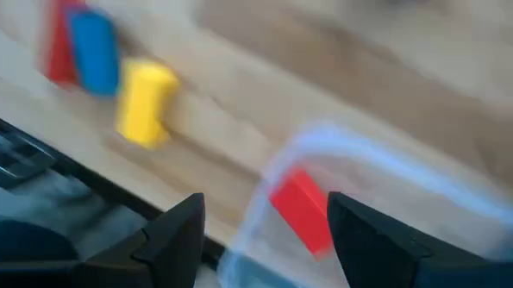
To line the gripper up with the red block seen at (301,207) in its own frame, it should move 3 cm right and 6 cm down.
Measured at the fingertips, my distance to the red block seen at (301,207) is 11 cm.
